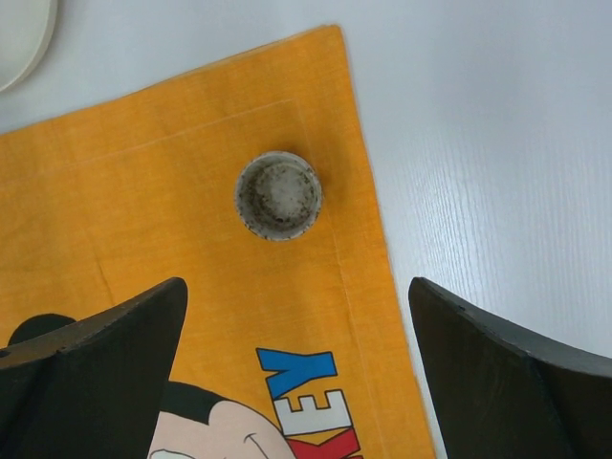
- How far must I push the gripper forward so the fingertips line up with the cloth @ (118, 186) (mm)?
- About 186 mm, forward only.
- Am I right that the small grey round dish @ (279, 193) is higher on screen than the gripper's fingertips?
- Yes.
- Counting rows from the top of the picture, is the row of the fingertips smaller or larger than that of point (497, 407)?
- The row number is smaller for the fingertips.
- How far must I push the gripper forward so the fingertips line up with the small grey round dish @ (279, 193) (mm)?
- About 161 mm, forward only.
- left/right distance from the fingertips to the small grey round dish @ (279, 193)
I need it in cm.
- Looks like 1.9 cm to the left.
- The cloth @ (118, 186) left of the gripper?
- Yes
